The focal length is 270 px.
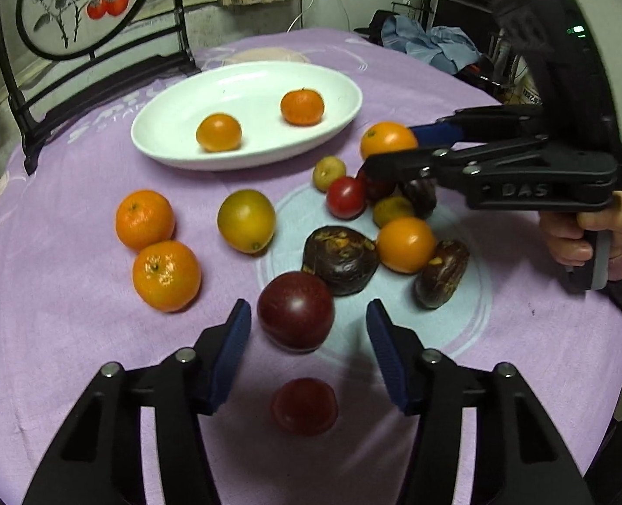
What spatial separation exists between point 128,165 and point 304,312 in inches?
9.75

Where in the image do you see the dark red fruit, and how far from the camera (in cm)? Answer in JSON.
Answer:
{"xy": [296, 311], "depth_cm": 11.8}

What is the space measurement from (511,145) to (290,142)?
146 mm

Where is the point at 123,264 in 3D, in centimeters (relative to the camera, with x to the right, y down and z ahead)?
(-13.7, 1.1, 16.1)

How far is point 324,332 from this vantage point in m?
0.125

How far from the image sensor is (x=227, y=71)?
0.307 m

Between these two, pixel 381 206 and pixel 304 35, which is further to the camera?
pixel 304 35

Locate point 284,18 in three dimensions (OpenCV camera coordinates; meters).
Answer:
(-0.115, -1.035, 0.842)

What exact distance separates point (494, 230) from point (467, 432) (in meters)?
0.161

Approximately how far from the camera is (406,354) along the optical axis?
0.083 metres

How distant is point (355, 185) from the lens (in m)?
0.180

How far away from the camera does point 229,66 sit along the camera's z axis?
30.6 cm

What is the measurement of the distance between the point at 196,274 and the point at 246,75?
0.315 meters

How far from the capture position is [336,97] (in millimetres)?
280

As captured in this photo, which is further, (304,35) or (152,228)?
(304,35)

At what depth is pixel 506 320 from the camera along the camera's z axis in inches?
5.68

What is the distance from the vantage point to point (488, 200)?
9.4 cm

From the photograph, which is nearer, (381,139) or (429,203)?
(381,139)
